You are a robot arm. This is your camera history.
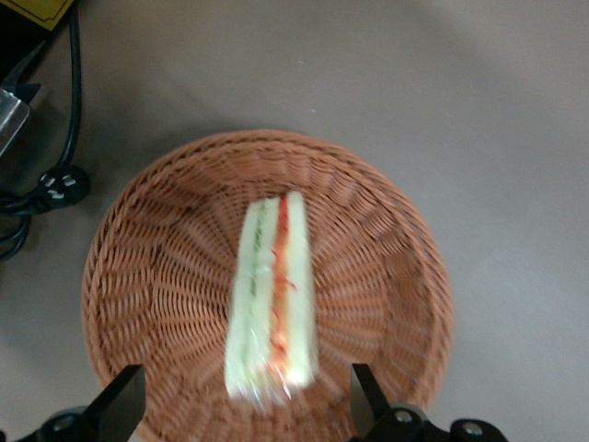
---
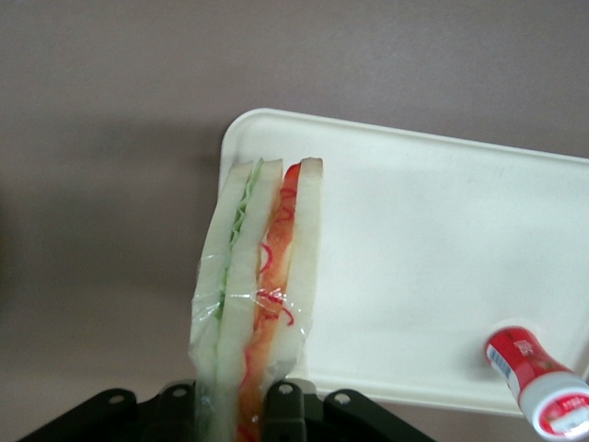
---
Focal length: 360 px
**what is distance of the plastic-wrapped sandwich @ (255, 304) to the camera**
126 mm

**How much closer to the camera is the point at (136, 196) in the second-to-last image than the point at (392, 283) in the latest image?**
60 mm

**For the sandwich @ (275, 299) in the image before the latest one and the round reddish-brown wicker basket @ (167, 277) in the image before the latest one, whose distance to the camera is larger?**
The round reddish-brown wicker basket

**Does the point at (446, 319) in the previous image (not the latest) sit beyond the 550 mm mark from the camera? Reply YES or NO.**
NO

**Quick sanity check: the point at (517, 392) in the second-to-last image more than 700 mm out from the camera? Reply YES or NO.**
NO

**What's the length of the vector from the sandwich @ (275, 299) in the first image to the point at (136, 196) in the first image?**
137 mm

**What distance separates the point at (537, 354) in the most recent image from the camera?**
313 mm

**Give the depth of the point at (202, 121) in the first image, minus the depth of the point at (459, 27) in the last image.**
53 mm

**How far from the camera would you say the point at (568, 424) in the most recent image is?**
273 mm

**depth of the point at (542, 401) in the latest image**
278 mm

